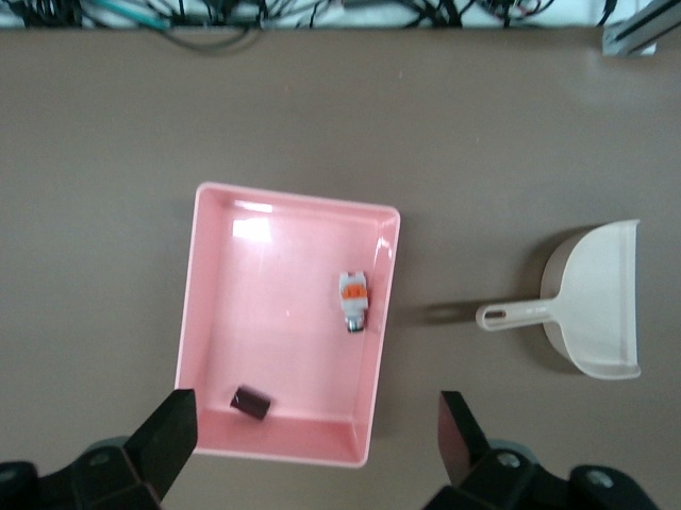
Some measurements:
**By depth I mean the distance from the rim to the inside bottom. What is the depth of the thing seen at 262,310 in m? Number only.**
0.094

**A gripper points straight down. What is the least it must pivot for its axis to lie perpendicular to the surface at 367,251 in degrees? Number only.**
2

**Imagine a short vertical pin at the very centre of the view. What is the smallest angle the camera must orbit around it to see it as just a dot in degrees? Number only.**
4

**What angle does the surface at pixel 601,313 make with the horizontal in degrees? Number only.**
1

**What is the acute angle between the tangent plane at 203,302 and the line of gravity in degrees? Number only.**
6

